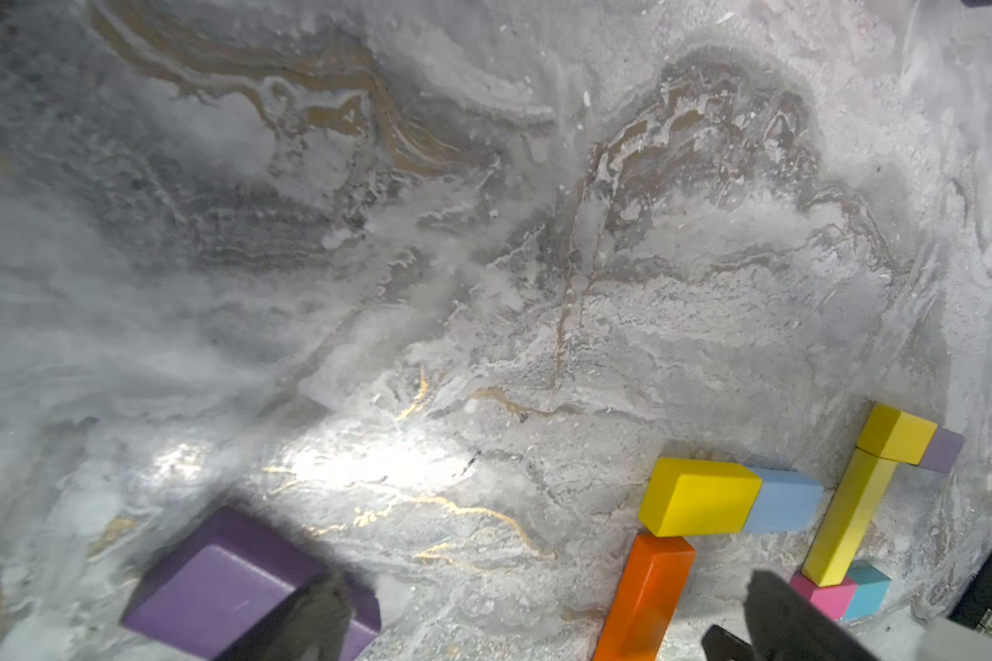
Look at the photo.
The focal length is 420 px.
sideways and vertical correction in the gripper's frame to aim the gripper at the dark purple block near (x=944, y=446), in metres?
right 0.288 m / down 0.102 m

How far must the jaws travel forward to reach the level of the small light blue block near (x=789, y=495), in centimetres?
10.8 cm

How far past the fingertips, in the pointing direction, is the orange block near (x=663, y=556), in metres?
0.073 m

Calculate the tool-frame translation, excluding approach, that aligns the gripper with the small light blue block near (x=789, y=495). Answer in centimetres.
right 12.9 cm / down 7.4 cm

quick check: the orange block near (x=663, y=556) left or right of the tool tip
right

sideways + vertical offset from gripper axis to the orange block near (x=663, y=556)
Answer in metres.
right 0.054 m / down 0.075 m

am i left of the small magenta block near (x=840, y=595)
yep

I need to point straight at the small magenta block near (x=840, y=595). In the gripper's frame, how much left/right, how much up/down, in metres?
right 0.206 m / down 0.184 m

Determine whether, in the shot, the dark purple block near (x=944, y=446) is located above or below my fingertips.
above

